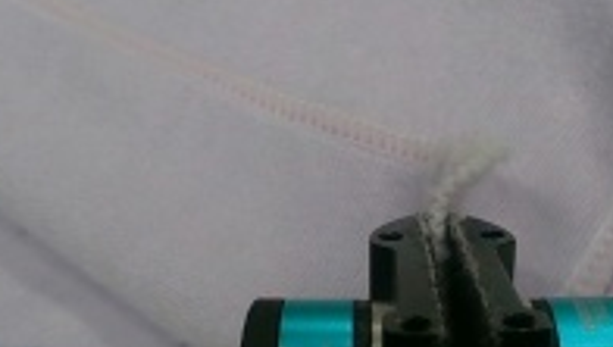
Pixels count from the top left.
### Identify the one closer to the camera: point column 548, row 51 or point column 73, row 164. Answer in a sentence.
Point column 548, row 51 is the nearer one.

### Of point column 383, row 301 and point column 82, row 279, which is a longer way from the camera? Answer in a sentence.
Point column 82, row 279 is further.

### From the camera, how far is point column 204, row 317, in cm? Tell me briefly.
About 11.7 centimetres.

